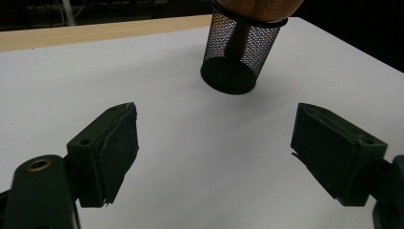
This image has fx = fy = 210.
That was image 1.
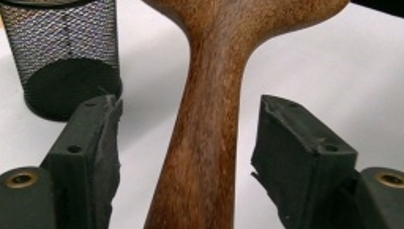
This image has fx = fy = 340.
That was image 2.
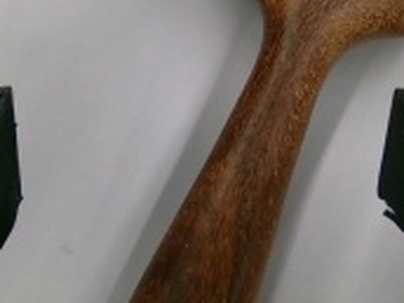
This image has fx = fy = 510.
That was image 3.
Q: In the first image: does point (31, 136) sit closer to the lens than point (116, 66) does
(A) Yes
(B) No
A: (A)
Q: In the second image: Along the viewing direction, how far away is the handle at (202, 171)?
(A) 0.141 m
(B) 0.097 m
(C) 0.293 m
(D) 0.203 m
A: (B)
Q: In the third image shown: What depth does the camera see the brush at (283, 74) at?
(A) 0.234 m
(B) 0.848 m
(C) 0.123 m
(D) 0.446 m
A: (C)
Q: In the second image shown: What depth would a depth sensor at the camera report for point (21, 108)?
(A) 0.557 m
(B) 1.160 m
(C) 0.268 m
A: (C)
